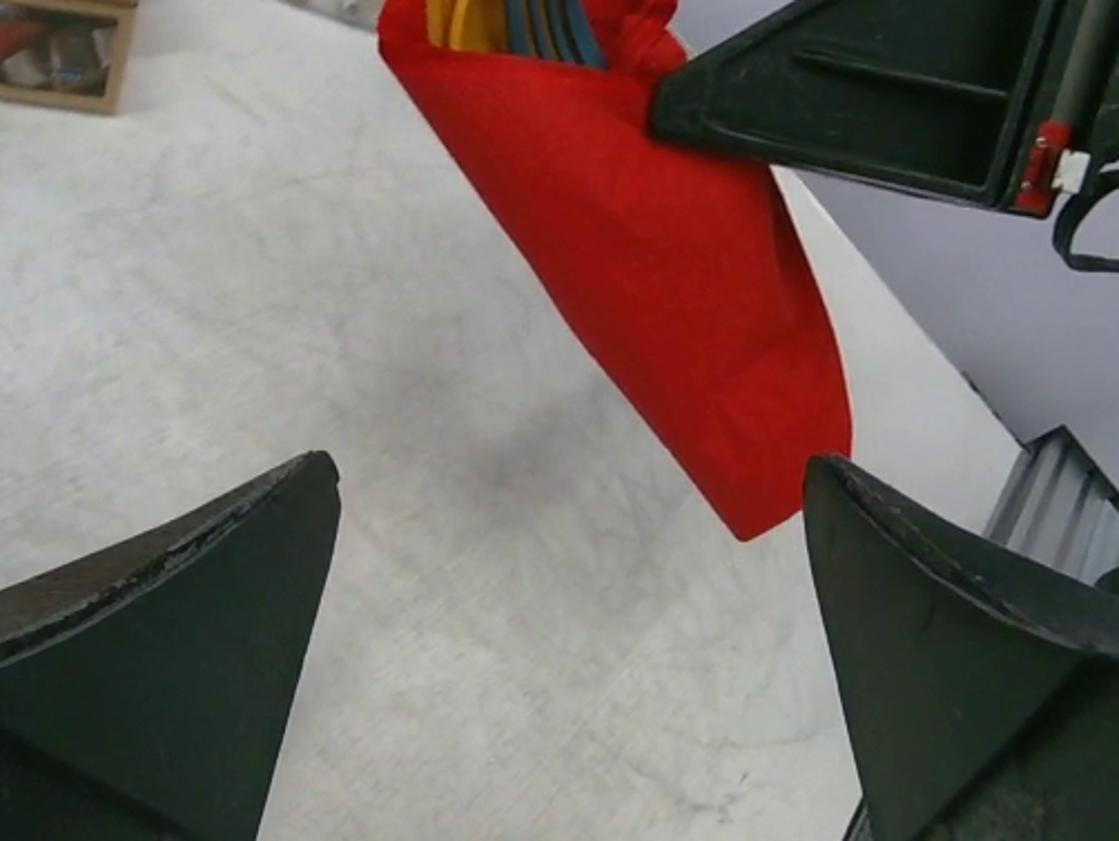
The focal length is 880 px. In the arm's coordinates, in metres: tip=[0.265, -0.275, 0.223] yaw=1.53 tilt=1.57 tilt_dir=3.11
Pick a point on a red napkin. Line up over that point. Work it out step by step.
Red napkin: at (663, 248)
Spot straight below the gripper: (243, 753)
Offset right in the image ≈ 0.026 m
Offset up in the image ≈ 0.076 m
Image right, in the arm's axes = (cos(yaw), sin(yaw)) = (cos(1.53), sin(1.53)) = (0.041, 0.999)
Image up, in the arm's axes = (-sin(yaw), cos(yaw)) = (-0.999, 0.041)
Move = offset right × image right + offset up × image up = 0.026 × (0.041, 0.999) + 0.076 × (-0.999, 0.041) = (-0.075, 0.029) m
New position = tip + move = (0.265, -0.275) + (-0.075, 0.029) = (0.190, -0.246) m
Length of the move = √((-0.075)² + 0.029²) = 0.080 m
Lined up already (within 0.02 m)? 0.080 ≥ 0.02, so no
